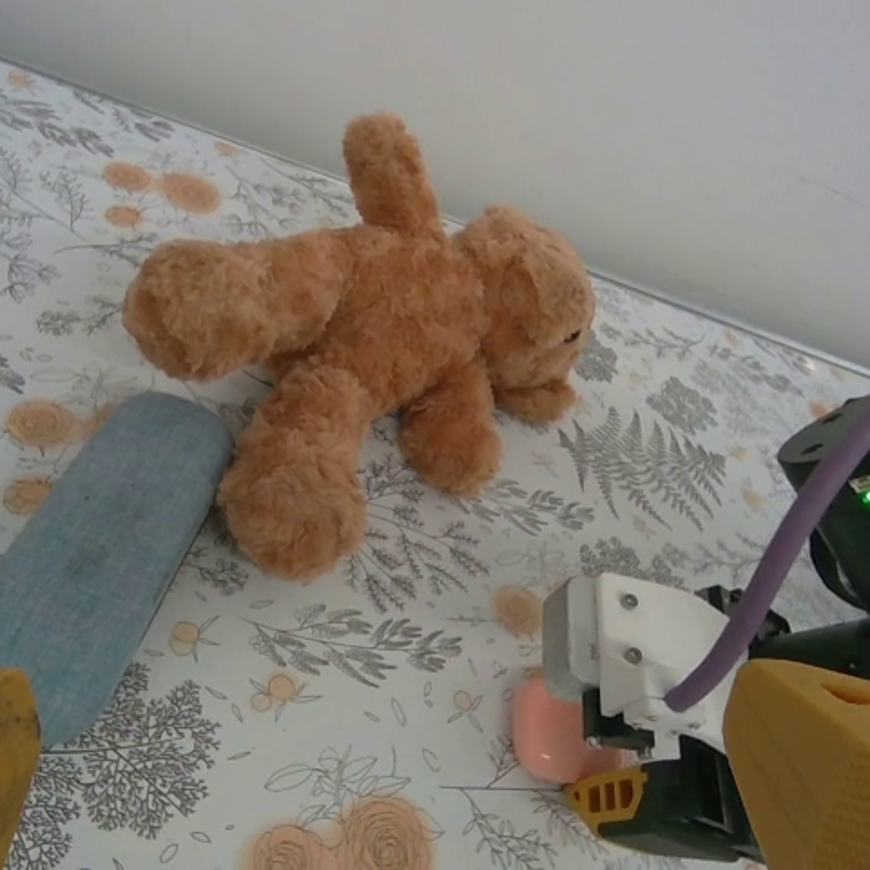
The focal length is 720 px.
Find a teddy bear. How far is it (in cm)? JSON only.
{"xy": [376, 318], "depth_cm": 36.9}
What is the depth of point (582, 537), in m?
0.44
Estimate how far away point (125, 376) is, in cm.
37.5
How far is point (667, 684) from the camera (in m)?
0.24
